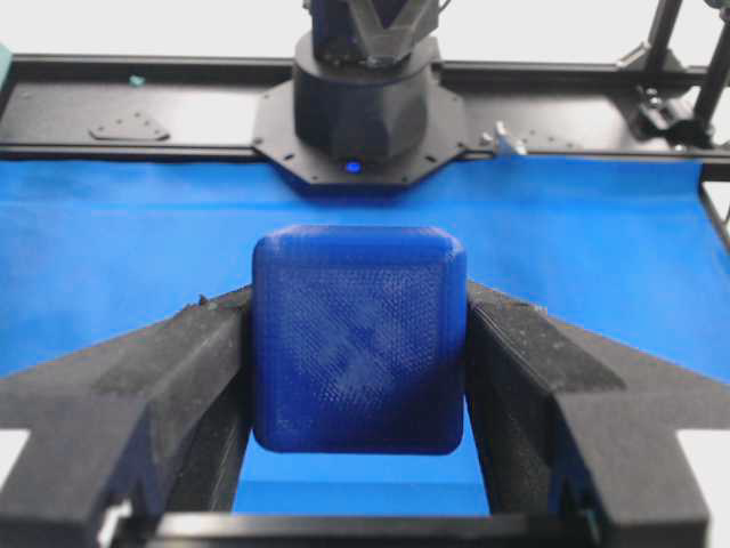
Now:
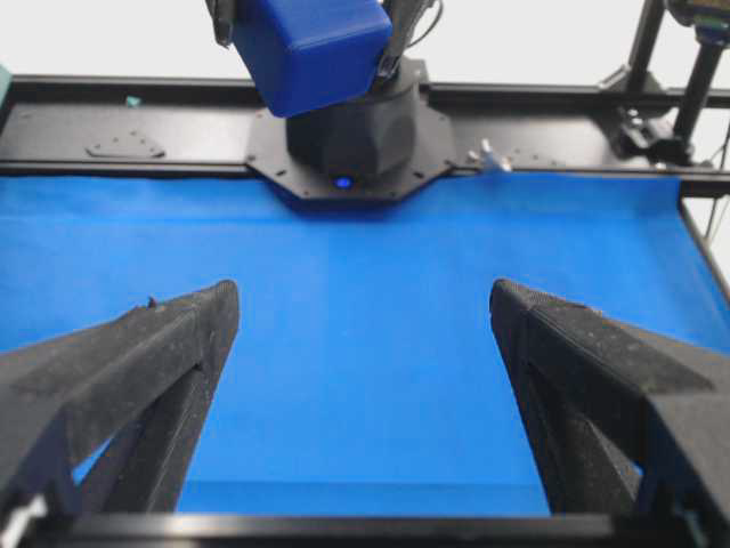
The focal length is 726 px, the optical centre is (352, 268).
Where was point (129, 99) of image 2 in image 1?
[133, 79]
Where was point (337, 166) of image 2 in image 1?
[346, 149]
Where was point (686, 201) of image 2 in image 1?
[706, 185]
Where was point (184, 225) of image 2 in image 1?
[189, 211]
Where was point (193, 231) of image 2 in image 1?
[198, 217]
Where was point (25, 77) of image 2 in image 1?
[26, 55]
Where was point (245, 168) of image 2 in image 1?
[252, 151]
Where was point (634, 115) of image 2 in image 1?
[653, 95]
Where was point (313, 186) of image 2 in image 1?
[321, 171]
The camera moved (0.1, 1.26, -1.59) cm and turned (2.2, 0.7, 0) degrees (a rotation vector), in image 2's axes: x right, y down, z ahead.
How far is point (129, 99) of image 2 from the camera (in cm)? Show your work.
Same point in image 1: (133, 79)
Lens distortion: small
Corrected for the turn = (133, 79) rotated by (-2.2, -0.7, 0) degrees = (125, 108)
Shift in y = 108 − 99 = 9 px, too small to triangulate
Depth ≈ 80.1 cm
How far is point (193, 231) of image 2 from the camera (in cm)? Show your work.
Same point in image 1: (198, 217)
Lens distortion: small
Corrected for the turn = (198, 217) rotated by (-2.2, -0.7, 0) degrees = (189, 245)
Shift in y = 245 − 231 = 14 px
Pixels from centre = 245 − 268 = -23 px
Depth = (focal length × move down − pixels from centre × move ahead) ÷ shift = (726 × 1.26 − (-23) × (-1.59)) ÷ 14 = (914.76 − 36.57) ÷ 14 = 878.19 ÷ 14 = 62.7 cm
